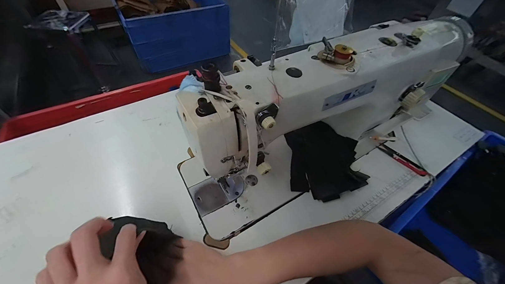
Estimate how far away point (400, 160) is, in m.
0.46
